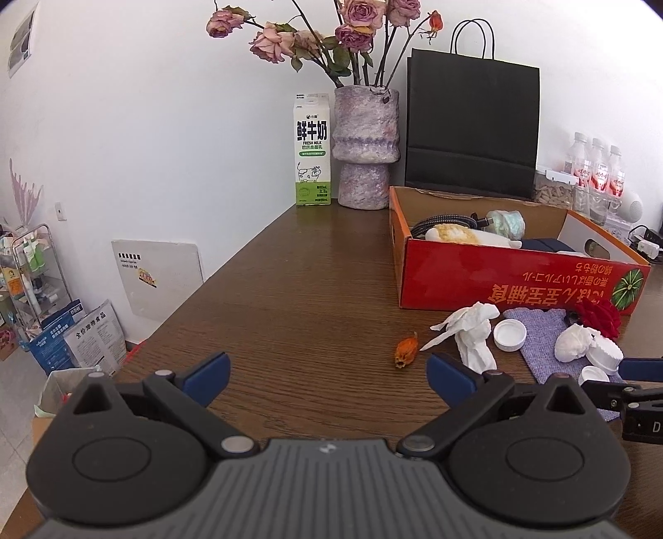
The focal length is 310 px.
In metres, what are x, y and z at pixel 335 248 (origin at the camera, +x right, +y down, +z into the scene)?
(0.008, -0.041, 0.425)

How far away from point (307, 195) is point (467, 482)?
613mm

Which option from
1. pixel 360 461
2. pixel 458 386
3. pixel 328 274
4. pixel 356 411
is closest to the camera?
pixel 360 461

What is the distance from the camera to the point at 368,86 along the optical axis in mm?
471

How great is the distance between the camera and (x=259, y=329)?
26.4 centimetres

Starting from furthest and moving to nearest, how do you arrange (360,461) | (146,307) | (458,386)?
(146,307), (458,386), (360,461)

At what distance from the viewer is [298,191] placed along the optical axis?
2.013 ft

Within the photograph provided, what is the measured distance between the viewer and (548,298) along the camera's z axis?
256mm

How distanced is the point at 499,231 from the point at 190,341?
1.359 ft

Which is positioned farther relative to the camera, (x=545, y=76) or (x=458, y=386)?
(x=545, y=76)

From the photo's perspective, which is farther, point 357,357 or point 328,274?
point 328,274

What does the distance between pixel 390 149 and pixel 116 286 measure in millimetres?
1149

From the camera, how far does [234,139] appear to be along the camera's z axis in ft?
2.274

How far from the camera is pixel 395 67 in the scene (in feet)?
1.721

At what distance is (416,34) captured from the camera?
49.0 cm

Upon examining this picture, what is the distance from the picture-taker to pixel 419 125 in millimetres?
499

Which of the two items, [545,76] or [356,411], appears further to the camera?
[545,76]

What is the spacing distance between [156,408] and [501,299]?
0.288m

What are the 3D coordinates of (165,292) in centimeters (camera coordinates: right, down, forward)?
(-57.3, 5.3, 98.0)

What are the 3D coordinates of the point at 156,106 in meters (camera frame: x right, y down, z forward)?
(-0.491, -0.488, 0.685)

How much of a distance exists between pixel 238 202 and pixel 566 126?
0.848 metres

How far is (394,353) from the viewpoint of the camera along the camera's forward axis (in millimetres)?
235

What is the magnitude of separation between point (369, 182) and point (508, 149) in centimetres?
28.2
